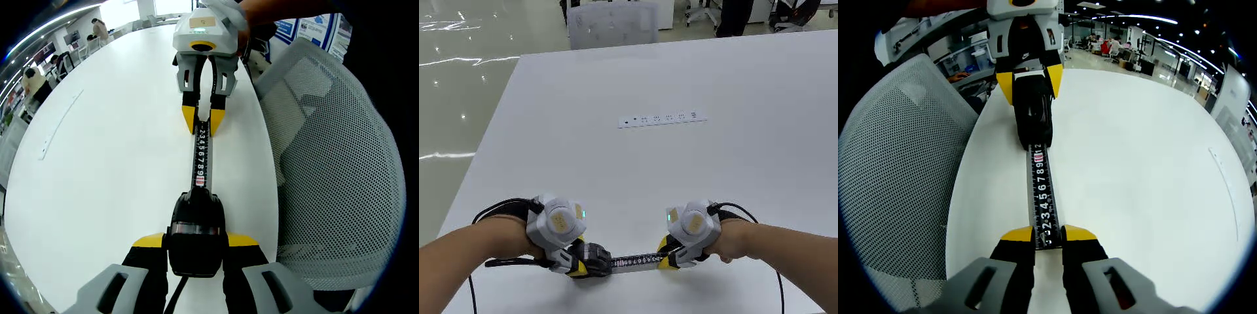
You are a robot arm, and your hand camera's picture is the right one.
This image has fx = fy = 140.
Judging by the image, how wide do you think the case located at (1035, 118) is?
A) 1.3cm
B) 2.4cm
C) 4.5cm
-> C
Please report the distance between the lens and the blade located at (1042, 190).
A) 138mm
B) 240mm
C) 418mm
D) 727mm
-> A
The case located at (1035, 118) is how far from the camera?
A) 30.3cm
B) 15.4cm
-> B
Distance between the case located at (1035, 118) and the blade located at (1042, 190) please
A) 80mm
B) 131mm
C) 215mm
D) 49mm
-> A
